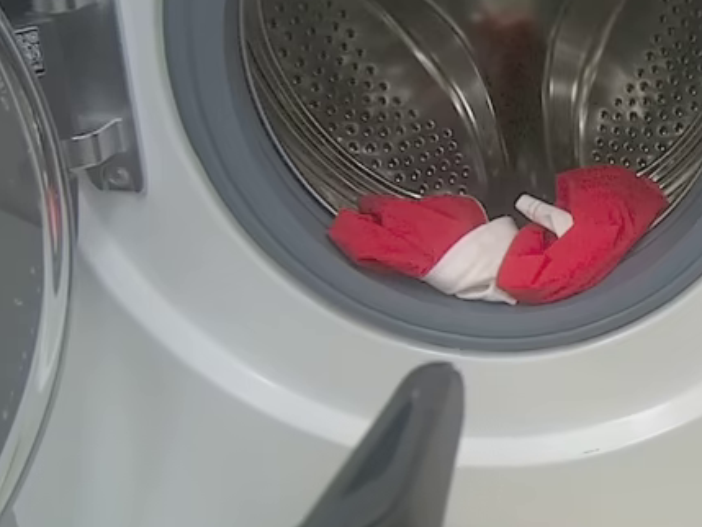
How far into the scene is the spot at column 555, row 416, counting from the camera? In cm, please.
51.7 centimeters
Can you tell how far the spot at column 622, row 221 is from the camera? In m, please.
0.513 meters
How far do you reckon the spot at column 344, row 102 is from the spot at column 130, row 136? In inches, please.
15.2 inches
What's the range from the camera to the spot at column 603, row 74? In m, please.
0.735 meters
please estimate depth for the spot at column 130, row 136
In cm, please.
47.9 centimeters
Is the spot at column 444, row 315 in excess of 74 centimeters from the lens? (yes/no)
No
